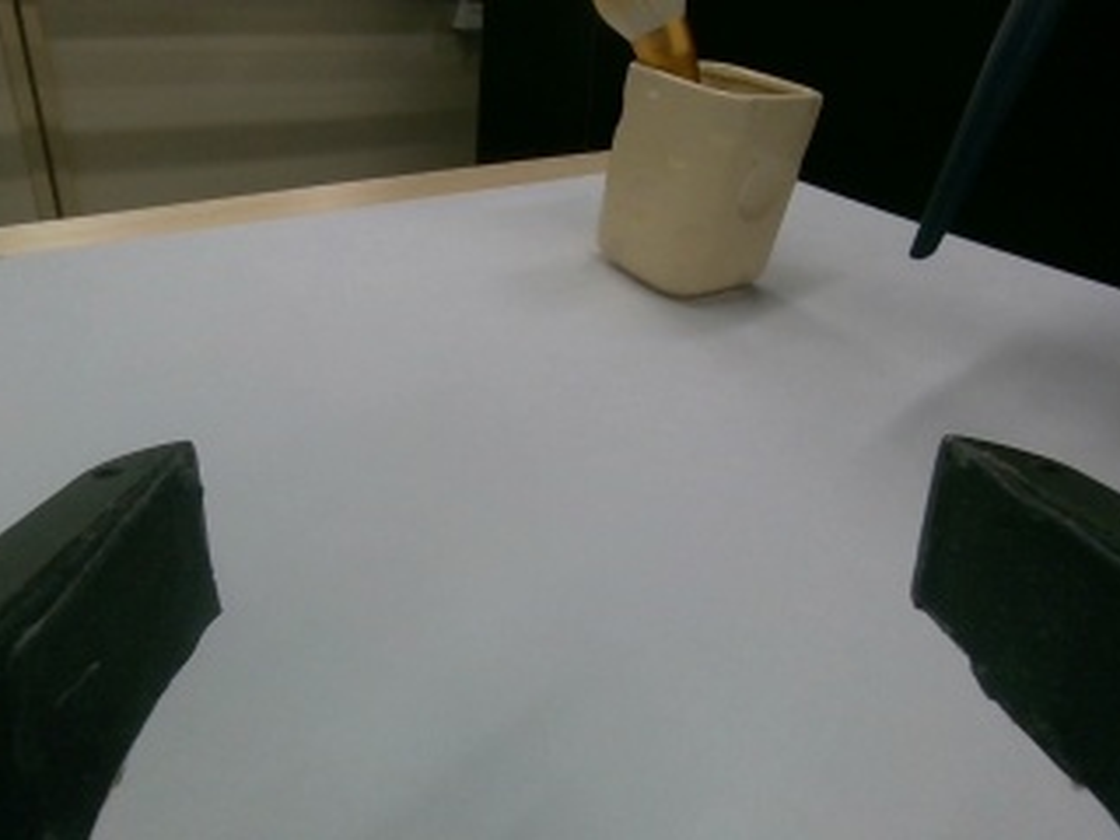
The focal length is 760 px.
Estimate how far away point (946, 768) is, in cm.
19.4
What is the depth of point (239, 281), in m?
0.375
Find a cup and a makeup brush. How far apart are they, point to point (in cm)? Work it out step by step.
Cup: pixel (715, 134), depth ~ 36.5 cm
Makeup brush: pixel (670, 40), depth ~ 38.2 cm
Offset in the image plane ~ 5.7 cm
Depth offset = 38.2 - 36.5 = 1.7 cm
Straight-line distance = sqrt(offset in the image plane**2 + depth offset**2) = sqrt(5.7**2 + 1.7**2) = 5.9 cm
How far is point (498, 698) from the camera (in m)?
0.196
